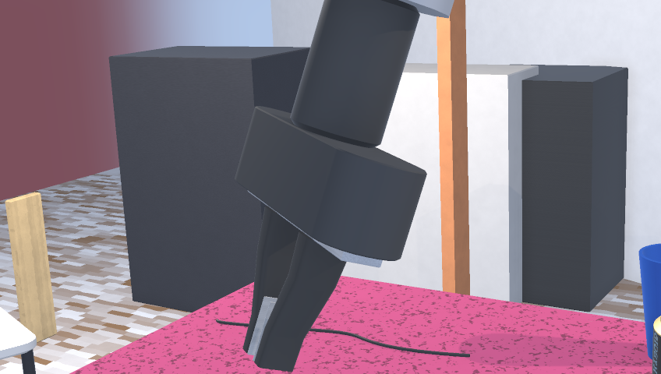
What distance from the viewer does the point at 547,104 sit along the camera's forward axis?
3.441 metres

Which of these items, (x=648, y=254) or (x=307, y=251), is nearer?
(x=307, y=251)

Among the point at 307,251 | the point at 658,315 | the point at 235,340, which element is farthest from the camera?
the point at 235,340

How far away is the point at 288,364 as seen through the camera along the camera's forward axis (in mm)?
538

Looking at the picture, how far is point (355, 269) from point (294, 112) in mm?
3381

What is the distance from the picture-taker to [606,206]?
3.593 metres

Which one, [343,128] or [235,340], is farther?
[235,340]

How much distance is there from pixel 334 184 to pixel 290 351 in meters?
0.116

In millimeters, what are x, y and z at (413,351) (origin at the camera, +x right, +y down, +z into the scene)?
(76, 150, 898)

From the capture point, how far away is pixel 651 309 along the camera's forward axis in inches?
33.15

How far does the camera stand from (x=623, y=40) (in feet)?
12.062

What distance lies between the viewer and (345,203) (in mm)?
465

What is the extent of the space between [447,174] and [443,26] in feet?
1.409

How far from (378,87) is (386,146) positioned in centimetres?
318.4

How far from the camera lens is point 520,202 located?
355.9cm

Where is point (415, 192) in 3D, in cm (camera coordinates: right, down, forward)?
(4.1, 0.3, 47.5)

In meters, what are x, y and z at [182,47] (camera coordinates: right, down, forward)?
(-0.586, -0.555, 3.905)

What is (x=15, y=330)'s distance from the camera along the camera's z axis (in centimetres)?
232.8

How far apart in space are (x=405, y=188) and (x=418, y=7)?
0.104 metres

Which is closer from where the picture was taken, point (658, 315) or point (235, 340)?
point (658, 315)

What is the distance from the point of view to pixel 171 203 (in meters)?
3.653

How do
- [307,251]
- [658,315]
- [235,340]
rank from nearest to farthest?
[307,251] → [658,315] → [235,340]

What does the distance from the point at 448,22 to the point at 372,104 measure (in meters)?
2.340
